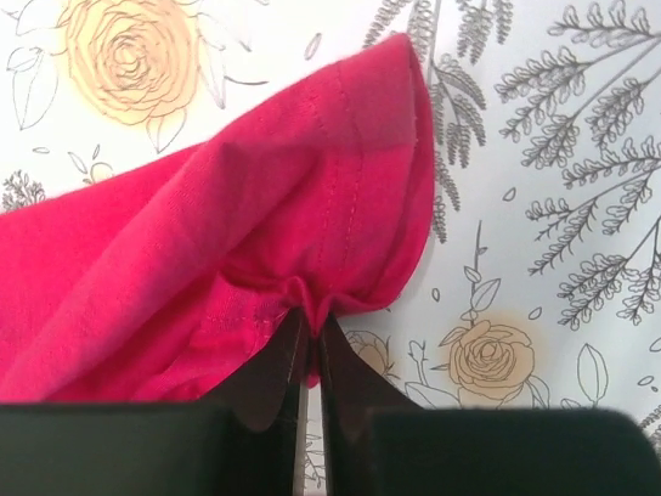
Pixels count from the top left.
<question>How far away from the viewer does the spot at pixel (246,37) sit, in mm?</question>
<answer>130 millimeters</answer>
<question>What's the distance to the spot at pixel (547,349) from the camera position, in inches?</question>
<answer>5.8 inches</answer>
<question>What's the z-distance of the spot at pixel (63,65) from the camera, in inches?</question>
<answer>5.5 inches</answer>
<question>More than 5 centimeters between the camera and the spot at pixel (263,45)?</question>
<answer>Yep</answer>
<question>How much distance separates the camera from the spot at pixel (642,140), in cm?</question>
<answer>12.5 centimeters</answer>
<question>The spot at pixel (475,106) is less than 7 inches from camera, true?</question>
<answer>Yep</answer>
